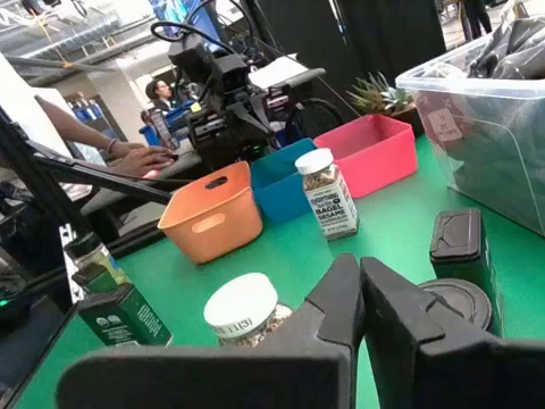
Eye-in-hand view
Operator: How much up-down offset separates the jar at (244,311) from the TCP's approach line in the tool frame, in centimetres?
Robot: down 7.7
Operator: What's the remaining forward stroke to the jar at (244,311), in centimetres? Just the number.
Robot: 8.3
Operator: Camera view: the jar at (244,311) left or right of the gripper?
Robot: left
